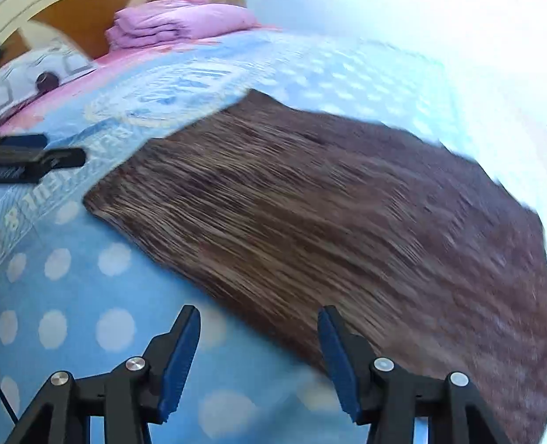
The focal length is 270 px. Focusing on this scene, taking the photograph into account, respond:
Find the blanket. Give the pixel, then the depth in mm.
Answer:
(313, 224), 194 mm

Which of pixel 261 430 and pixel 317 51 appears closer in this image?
pixel 261 430

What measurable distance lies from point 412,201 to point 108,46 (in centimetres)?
130.7

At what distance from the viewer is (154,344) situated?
79mm

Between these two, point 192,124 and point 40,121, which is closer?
point 192,124

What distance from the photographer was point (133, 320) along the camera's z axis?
143 mm

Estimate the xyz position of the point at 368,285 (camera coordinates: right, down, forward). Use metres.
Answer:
(0.059, 0.038, 0.158)

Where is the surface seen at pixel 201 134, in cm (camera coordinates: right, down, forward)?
(-7.6, -9.5, 27.4)

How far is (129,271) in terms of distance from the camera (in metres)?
0.167

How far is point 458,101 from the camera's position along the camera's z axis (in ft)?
1.413

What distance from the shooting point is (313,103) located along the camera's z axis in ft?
1.166

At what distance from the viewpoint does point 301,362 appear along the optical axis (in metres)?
0.130

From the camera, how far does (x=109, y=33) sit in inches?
31.28

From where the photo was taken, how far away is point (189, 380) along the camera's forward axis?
12.2 centimetres

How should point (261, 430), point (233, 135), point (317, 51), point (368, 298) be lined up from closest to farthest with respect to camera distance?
point (261, 430)
point (368, 298)
point (233, 135)
point (317, 51)

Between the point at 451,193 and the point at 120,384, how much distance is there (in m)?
0.270

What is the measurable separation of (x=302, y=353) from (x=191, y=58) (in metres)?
0.656

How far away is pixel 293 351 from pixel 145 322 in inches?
3.55
